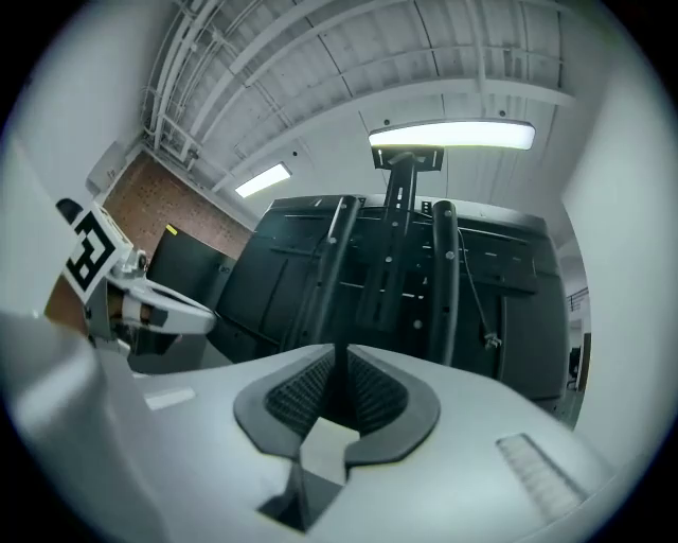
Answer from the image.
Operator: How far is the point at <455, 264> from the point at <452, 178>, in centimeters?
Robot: 175.6
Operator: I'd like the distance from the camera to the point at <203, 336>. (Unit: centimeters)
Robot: 48.7
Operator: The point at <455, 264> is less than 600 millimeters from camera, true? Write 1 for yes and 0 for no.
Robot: 1
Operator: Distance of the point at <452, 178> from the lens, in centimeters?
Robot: 135.8
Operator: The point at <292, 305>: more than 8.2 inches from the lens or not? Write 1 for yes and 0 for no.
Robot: 1
